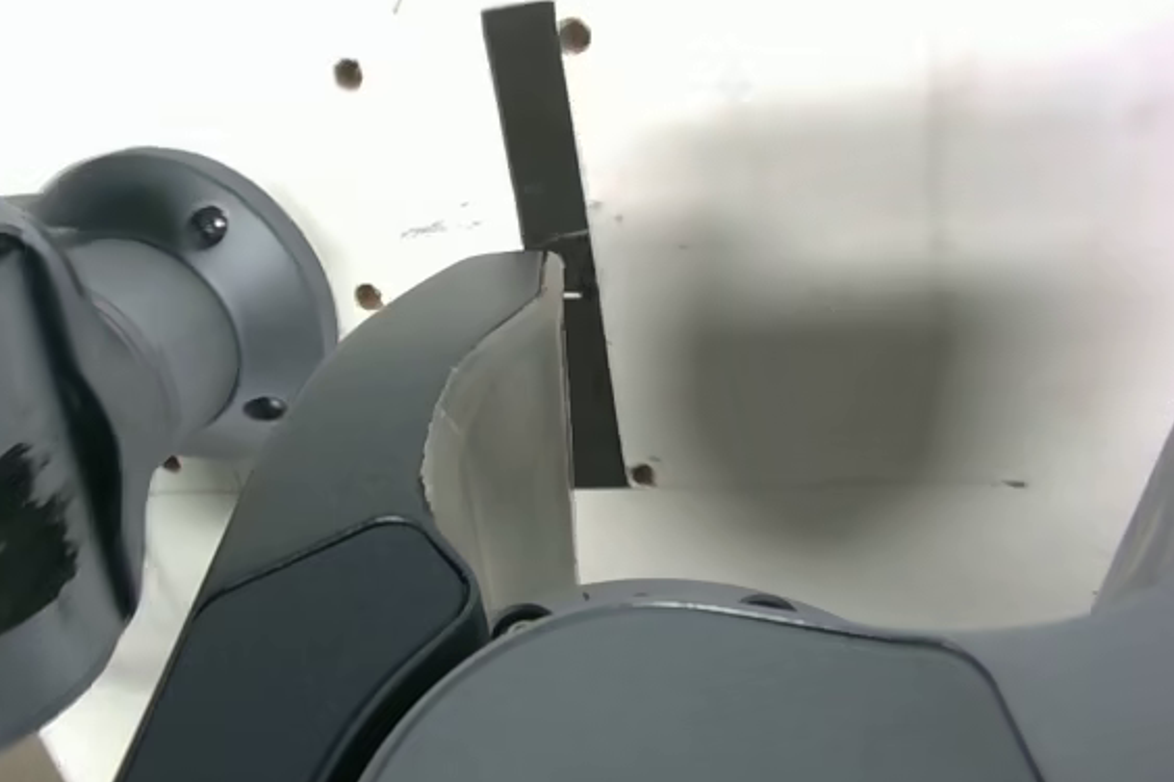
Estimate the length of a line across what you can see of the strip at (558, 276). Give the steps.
True span ≈ 14.8 cm
Edge pixels: (516, 5), (592, 486)
Span in pixels = √((592 − 516)² + (486 − 5)²) = 487 px
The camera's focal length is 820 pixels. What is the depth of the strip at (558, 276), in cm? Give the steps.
Distance = focal length × true span ÷ span in pixels = 820 × 14.8 ÷ 487 = 24.9 cm
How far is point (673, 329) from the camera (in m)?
0.239
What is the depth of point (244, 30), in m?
0.225
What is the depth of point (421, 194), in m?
0.236
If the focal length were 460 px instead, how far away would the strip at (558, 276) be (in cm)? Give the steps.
Distance = focal length × true span ÷ span in pixels = 460 × 14.8 ÷ 487 = 14.0 cm
